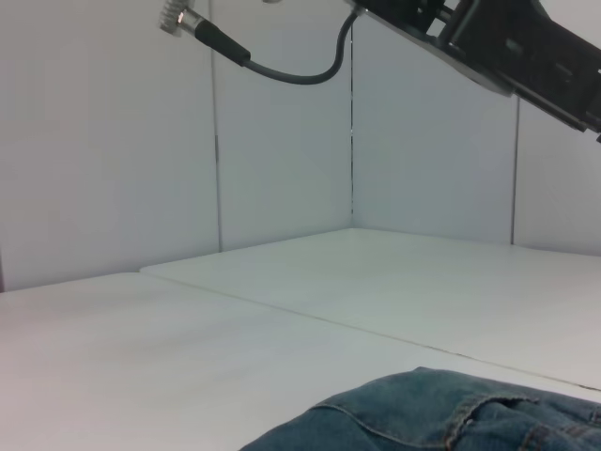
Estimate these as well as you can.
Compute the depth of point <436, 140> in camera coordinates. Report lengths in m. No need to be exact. 1.20 m or so.
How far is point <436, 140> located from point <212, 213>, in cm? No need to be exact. About 50 cm apart.
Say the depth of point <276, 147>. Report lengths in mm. Depth: 1148 mm.
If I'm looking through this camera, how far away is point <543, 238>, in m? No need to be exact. Roughly 1.08 m from the viewpoint.
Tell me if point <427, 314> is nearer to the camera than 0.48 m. nope
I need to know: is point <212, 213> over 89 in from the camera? nope
